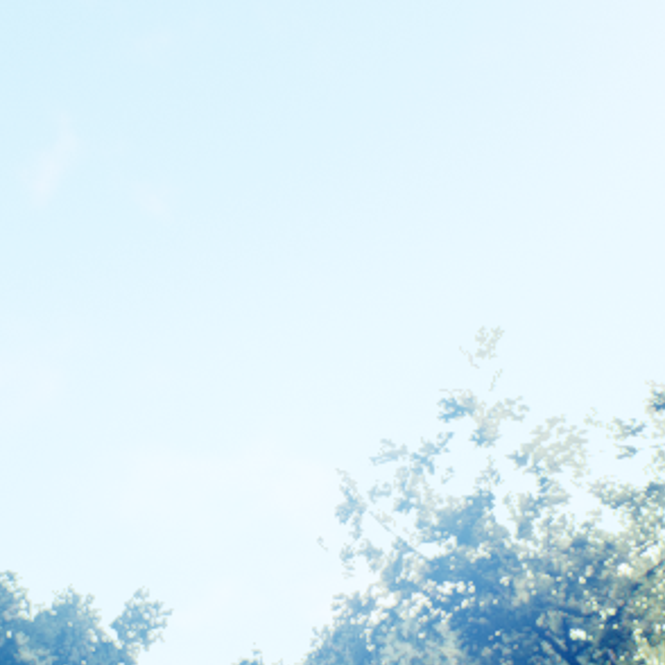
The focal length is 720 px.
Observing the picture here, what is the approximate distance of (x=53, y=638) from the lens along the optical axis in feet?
155

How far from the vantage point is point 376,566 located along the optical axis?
1429 inches

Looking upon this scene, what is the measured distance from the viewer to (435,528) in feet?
85.4

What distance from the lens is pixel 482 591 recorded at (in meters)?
27.8

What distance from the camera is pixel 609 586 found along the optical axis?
92.0ft

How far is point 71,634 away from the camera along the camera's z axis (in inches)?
2094
